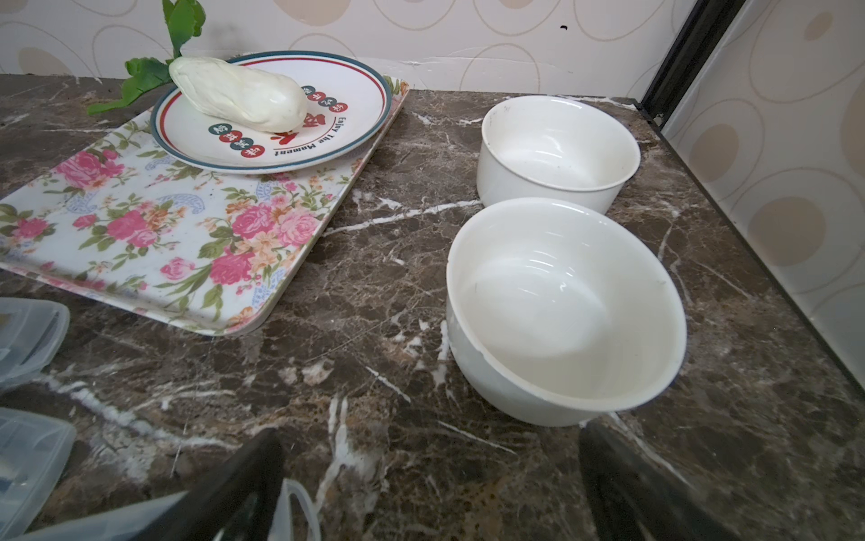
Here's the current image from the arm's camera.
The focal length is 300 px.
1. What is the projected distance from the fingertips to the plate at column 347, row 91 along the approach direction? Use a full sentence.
Along the gripper's pointing direction, the plate at column 347, row 91 lies ahead of the fingertips by 28.8 cm.
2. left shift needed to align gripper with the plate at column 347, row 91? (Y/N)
Y
